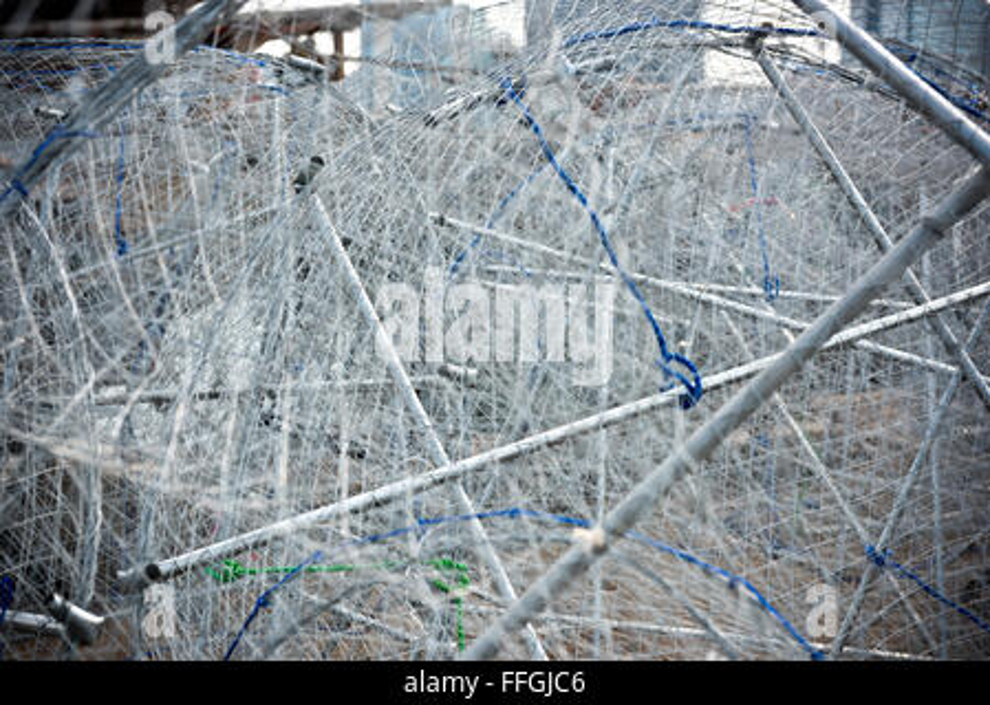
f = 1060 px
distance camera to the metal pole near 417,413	1.64m
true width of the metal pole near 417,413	0.02m
